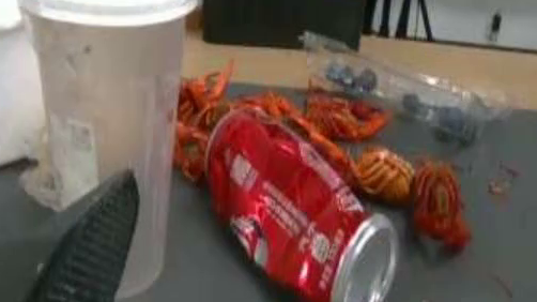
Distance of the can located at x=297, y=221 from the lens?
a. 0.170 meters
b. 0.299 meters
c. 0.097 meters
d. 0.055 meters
b. 0.299 meters
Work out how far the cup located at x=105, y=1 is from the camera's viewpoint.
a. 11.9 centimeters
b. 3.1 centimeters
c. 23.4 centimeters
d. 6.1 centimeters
c. 23.4 centimeters
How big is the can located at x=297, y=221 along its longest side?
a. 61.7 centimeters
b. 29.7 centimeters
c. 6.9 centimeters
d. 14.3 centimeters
d. 14.3 centimeters
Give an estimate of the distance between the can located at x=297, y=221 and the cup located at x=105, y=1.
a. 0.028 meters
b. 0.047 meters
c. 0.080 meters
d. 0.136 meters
d. 0.136 meters
